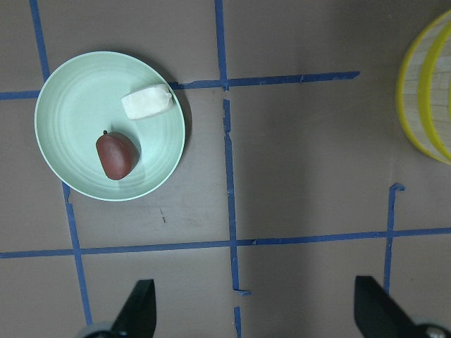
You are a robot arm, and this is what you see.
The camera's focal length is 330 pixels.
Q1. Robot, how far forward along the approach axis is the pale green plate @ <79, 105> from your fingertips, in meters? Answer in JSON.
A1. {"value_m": 0.301}

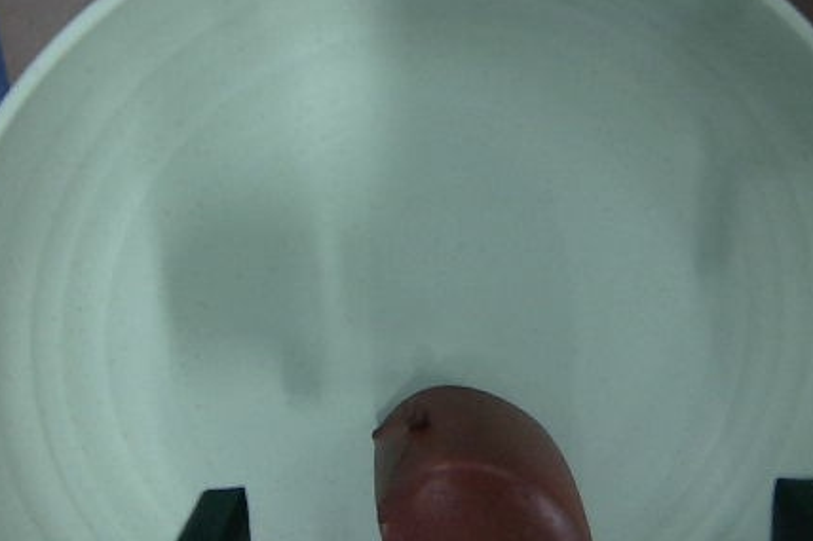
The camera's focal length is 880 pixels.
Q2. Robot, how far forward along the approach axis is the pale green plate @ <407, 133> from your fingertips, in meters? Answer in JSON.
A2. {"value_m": 0.031}

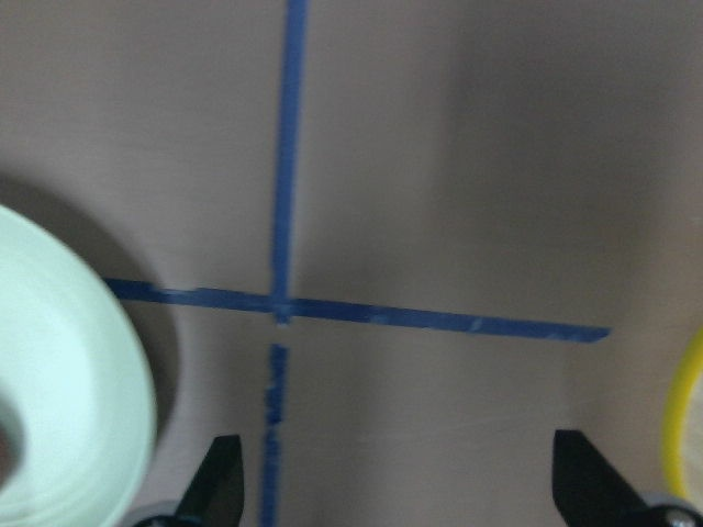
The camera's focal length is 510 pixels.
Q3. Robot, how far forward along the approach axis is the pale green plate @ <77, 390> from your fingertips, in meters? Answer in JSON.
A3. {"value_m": 0.095}

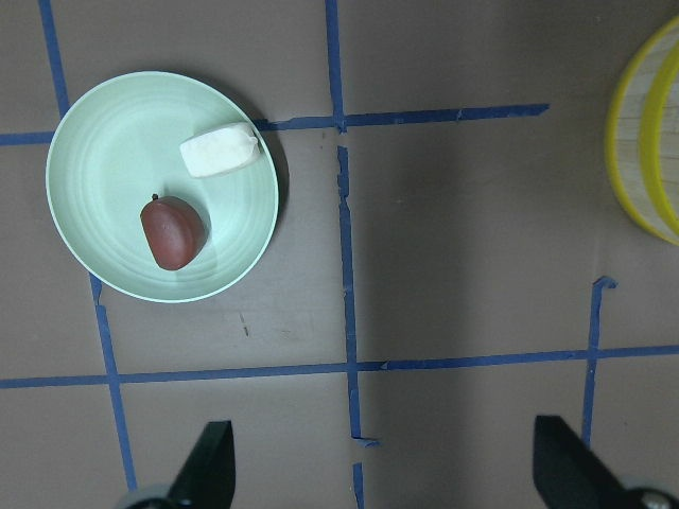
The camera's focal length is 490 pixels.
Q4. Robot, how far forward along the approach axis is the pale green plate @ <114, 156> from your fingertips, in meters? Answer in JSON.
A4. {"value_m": 0.290}

